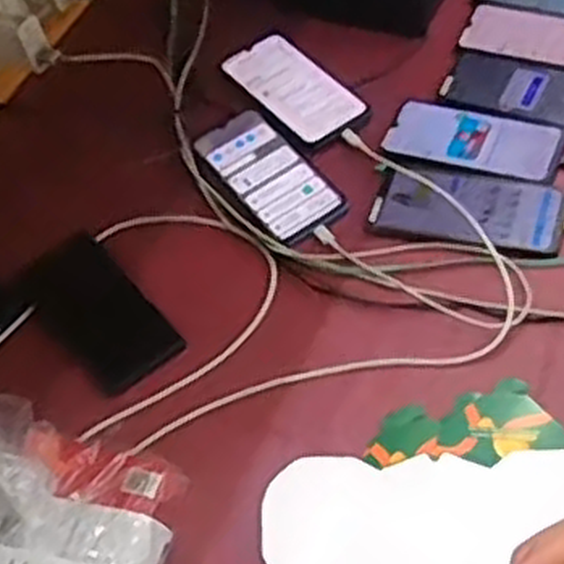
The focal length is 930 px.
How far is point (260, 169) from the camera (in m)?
0.859
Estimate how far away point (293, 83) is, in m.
0.905
